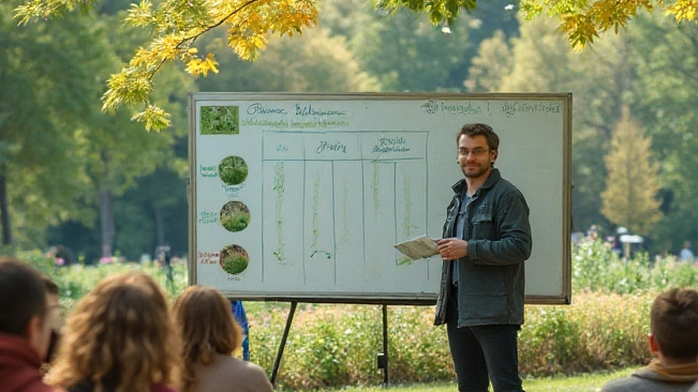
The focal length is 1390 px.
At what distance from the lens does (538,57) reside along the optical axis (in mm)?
58642

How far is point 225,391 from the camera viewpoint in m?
5.15

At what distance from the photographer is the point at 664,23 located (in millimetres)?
57334

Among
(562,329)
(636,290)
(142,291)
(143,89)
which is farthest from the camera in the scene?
(636,290)

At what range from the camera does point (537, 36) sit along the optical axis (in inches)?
2320

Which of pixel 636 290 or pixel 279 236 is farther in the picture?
pixel 636 290

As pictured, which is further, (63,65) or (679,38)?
(679,38)

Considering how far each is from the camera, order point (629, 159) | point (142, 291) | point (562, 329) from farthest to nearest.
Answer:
point (629, 159) → point (562, 329) → point (142, 291)

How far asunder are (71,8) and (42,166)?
34.5 metres

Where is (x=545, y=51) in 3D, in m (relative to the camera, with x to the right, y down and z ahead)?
(8.26, -6.06, 58.90)

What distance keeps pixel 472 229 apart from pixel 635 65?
59.6 m

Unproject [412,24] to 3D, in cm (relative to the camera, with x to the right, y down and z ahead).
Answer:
(363, -985, 8040)

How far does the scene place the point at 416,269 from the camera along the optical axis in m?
9.95

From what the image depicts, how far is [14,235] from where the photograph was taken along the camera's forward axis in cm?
5220

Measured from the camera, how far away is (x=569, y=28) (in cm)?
1020

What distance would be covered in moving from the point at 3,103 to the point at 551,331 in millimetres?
29057

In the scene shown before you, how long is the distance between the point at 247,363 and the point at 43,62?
37.5 m

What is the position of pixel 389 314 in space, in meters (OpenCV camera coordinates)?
(0.50, 1.47, 17.20)

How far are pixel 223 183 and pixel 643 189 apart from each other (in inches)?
1829

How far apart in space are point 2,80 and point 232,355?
3849cm

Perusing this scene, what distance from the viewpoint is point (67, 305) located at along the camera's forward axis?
24.4 meters

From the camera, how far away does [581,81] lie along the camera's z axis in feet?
209

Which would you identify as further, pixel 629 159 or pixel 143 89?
pixel 629 159
